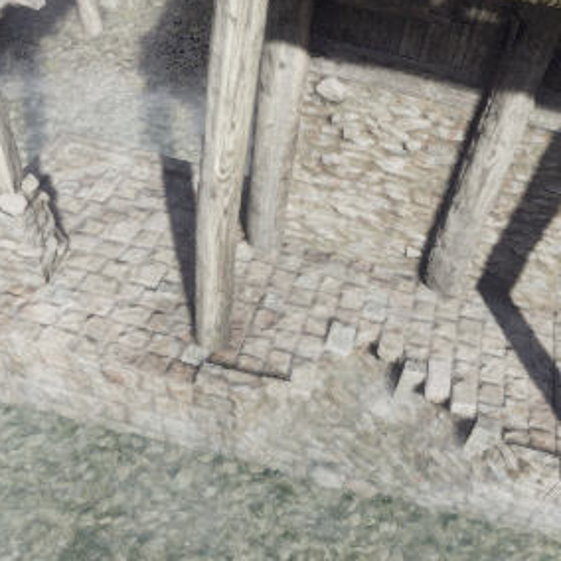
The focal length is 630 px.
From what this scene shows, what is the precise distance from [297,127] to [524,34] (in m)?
2.80

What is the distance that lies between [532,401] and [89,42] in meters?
11.9

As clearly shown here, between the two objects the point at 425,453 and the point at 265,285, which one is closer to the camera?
the point at 425,453

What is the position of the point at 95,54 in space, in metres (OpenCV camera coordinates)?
(-3.82, -4.67, 14.19)

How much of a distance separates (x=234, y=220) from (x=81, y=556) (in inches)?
170

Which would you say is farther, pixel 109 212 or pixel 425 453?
pixel 109 212

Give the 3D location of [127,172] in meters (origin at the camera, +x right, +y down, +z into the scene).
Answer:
(-2.31, -1.59, 10.14)

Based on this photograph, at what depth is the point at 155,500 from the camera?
7833 millimetres

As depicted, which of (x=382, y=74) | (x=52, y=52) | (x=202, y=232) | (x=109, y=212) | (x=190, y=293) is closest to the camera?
(x=202, y=232)

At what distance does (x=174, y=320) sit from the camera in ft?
26.6

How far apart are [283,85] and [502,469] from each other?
5.15m

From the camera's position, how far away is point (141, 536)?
7.51m

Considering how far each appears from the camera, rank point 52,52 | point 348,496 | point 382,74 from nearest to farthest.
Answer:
point 382,74 → point 348,496 → point 52,52

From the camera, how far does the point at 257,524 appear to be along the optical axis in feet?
25.1

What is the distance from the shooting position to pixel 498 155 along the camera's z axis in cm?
720

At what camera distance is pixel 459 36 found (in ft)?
22.3

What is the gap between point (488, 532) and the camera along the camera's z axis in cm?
757

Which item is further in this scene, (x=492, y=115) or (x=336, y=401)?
(x=336, y=401)

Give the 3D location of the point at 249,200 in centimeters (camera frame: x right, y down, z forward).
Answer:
(-38, -103, 873)

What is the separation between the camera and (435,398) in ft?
25.0

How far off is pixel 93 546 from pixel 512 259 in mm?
6488

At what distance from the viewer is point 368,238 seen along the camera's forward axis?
351 inches

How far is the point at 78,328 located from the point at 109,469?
1.87 meters
